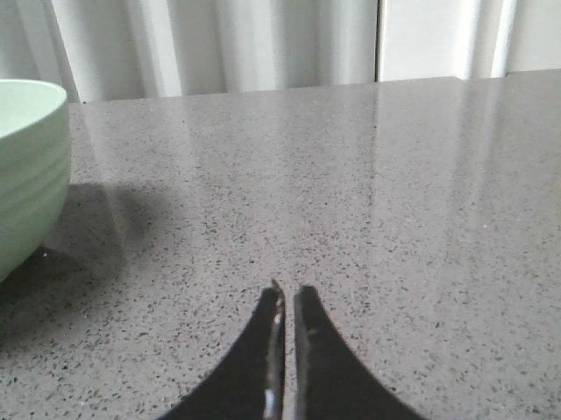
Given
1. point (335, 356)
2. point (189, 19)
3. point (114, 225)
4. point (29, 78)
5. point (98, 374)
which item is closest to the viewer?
point (335, 356)

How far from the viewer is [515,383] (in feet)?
0.580

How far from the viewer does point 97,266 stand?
267 mm

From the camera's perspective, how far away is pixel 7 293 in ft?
0.812

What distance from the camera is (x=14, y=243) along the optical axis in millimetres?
216

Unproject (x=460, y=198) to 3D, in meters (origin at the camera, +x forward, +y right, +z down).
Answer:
(0.317, 0.130, -0.002)

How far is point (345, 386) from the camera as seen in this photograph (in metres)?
0.070

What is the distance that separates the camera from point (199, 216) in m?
0.315

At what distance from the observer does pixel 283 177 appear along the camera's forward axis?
1.204ft

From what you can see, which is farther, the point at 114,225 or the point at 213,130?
the point at 213,130

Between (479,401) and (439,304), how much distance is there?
0.055 meters

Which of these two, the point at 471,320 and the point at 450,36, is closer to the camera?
the point at 471,320

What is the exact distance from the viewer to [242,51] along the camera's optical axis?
0.641 metres

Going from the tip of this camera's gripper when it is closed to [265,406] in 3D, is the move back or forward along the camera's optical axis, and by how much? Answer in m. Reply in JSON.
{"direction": "back", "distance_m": 0.052}

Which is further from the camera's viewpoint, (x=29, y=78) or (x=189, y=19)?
(x=29, y=78)

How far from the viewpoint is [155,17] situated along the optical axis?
0.599m

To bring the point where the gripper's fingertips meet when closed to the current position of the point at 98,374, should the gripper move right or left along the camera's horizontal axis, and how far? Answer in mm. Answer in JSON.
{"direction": "left", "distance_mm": 83}

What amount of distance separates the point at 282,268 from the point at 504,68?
1.774 ft

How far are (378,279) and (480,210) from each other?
110 mm

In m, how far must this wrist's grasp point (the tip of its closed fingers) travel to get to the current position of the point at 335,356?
0.039

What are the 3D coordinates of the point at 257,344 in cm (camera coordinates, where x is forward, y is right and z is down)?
(8.4, -0.5, 2.8)

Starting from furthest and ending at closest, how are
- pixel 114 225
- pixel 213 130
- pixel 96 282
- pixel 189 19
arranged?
pixel 189 19
pixel 213 130
pixel 114 225
pixel 96 282

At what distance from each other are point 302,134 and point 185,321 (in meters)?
0.285

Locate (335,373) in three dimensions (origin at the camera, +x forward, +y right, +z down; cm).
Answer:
(7.4, 0.9, 3.0)

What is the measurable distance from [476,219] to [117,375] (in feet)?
0.769

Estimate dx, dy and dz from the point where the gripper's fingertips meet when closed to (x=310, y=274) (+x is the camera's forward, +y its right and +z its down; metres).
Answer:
(0.130, 0.015, 0.011)
